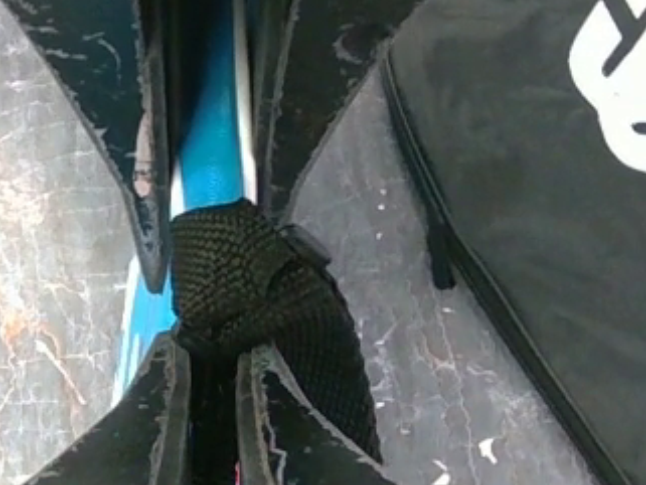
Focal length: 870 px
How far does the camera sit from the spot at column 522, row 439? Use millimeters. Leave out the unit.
398
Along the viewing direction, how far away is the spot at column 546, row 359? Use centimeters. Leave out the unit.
39.1
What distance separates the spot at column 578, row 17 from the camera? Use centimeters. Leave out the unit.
40.7
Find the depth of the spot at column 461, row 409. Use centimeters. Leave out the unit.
39.5
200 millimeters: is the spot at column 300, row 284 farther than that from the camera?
no
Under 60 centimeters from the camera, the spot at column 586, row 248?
yes
